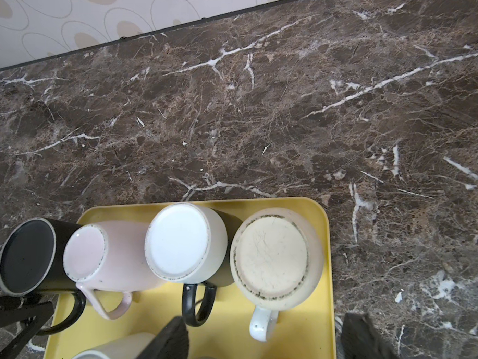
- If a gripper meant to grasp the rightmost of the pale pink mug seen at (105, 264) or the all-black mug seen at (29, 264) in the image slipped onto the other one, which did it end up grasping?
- The all-black mug
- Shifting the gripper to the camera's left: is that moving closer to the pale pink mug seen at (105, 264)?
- Yes
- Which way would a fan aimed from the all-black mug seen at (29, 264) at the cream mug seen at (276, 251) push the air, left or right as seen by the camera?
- Right
